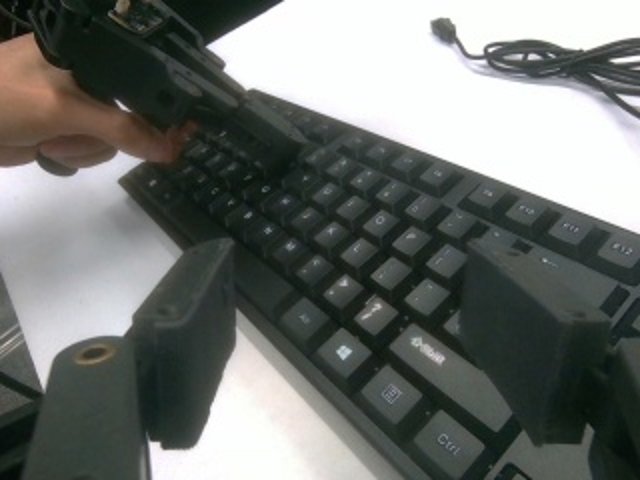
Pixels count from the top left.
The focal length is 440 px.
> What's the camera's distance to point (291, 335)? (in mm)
Roughly 178 millimetres
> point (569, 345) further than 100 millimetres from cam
No
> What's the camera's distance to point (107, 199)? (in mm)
Roughly 319 millimetres
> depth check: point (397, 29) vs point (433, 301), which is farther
Point (397, 29)
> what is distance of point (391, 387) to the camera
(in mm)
Roughly 151 millimetres
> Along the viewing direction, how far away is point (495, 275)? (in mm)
Roughly 86 millimetres
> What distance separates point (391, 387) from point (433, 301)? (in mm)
Roughly 38 millimetres
